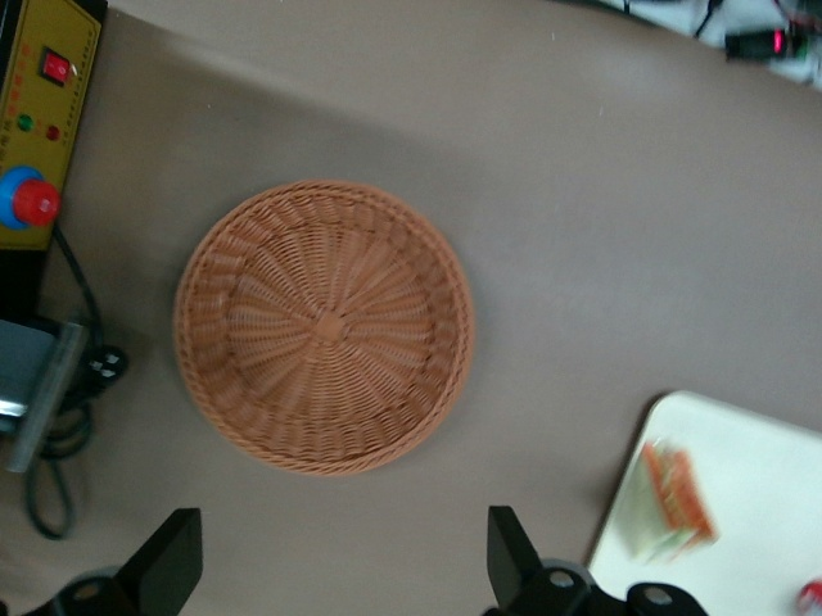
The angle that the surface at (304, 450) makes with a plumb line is 35°.
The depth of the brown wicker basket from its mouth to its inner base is 0.040 m.
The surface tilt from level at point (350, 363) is 2°.
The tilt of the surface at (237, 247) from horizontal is 53°.
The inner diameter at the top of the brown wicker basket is 0.274 m.
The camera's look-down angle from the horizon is 84°.
